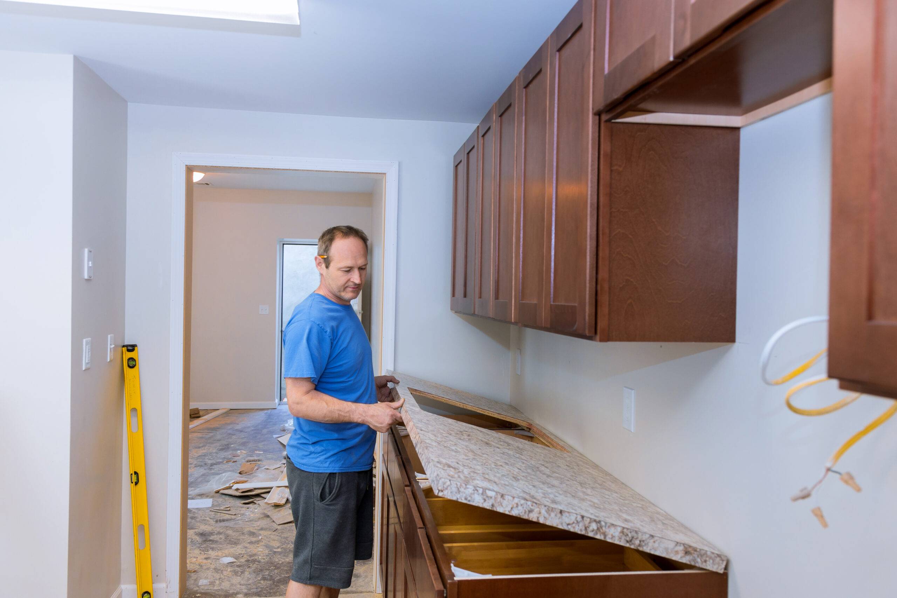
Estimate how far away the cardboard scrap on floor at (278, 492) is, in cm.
414.8
